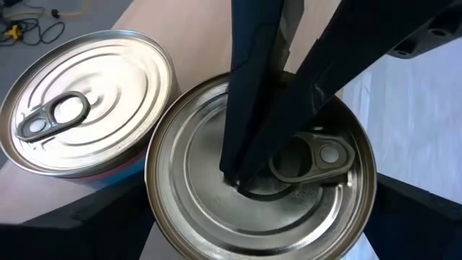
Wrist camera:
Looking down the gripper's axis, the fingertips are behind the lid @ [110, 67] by 1.5 in.
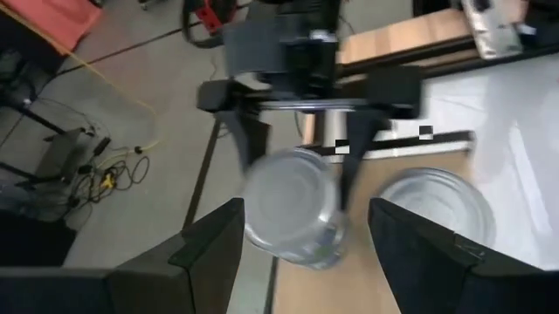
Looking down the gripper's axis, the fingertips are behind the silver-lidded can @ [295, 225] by 2.8 in.
